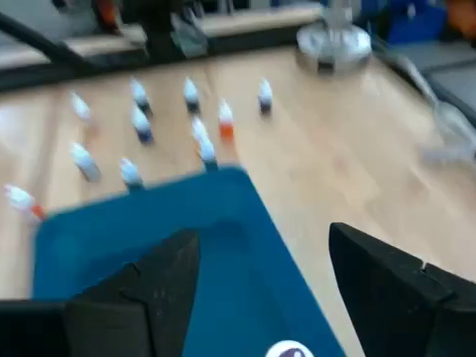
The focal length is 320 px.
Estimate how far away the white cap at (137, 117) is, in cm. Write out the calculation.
True size ≈ 3.3 cm
Edges: (133, 108), (144, 130)
Apparent size = √((144 - 133)² + (130 - 108)²) = 25 px
Distance from the camera = focal length · true size / apparent size = 320 · 3.3 / 25 = 42.2 cm
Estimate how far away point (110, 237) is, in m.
0.30
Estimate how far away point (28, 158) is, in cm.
43.0
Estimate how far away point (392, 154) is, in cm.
40.2
